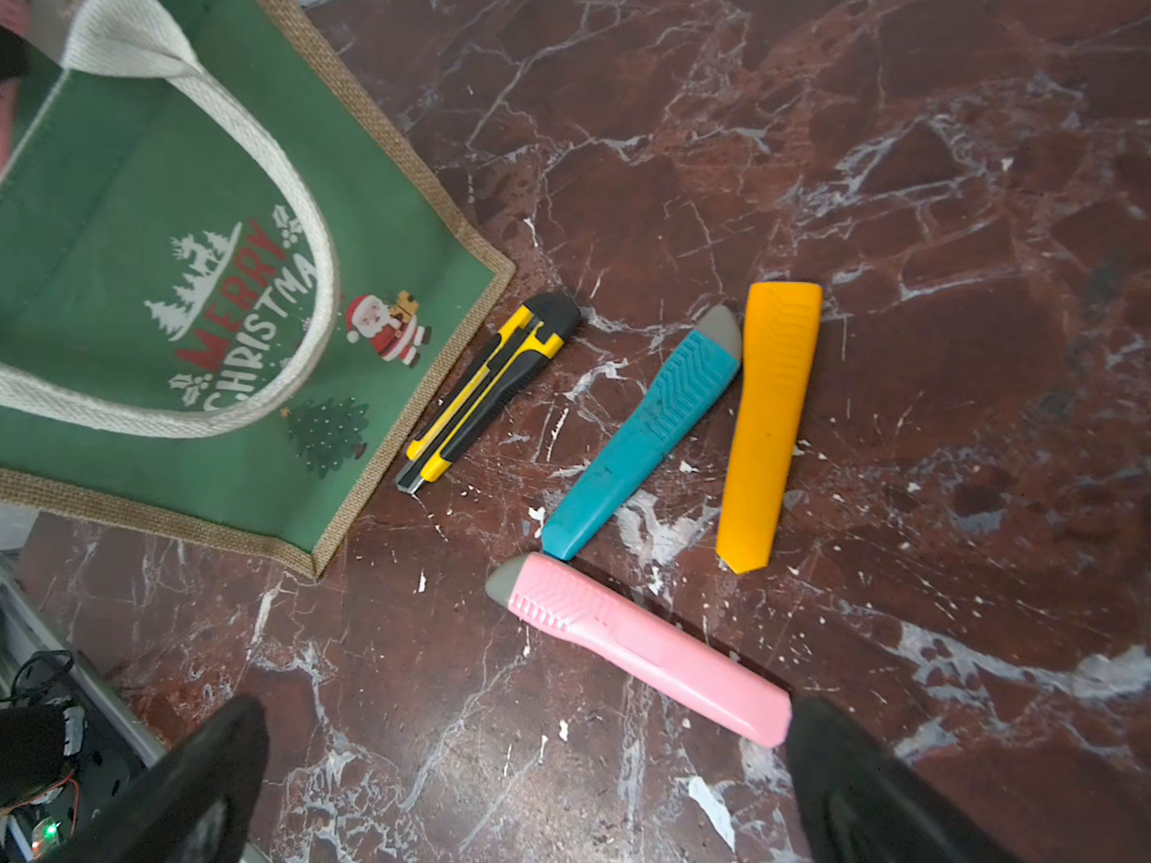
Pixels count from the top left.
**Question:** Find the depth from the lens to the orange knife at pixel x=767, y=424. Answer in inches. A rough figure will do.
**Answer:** 10 inches.

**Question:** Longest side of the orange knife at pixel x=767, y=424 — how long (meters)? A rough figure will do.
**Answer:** 0.14 meters.

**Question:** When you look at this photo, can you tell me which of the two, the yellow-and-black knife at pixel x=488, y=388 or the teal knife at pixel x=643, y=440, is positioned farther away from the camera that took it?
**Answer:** The yellow-and-black knife.

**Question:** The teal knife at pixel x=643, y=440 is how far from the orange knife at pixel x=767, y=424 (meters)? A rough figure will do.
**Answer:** 0.06 meters.

